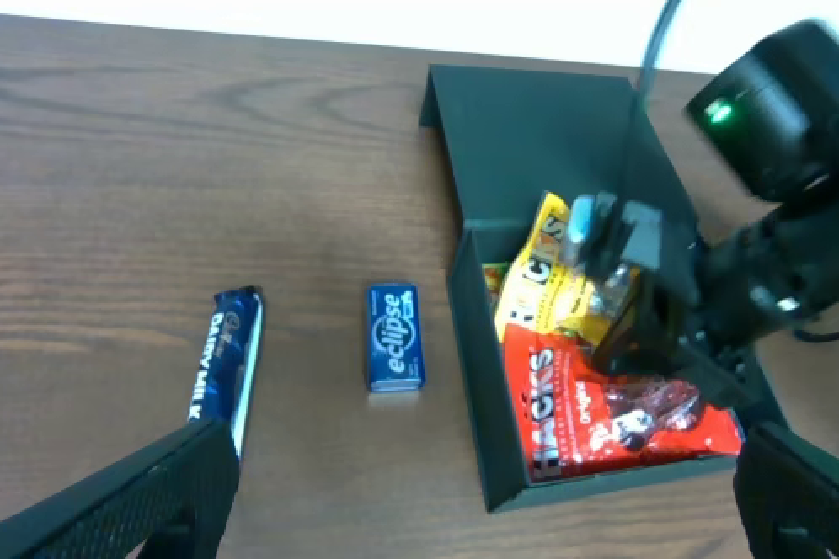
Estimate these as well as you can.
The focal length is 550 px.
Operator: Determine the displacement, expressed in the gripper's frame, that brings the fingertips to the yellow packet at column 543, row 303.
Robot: 4.4 cm to the right, 13.3 cm down, 27.1 cm forward
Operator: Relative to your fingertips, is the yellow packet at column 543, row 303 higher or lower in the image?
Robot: higher
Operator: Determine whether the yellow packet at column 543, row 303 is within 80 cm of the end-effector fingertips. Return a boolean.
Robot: true
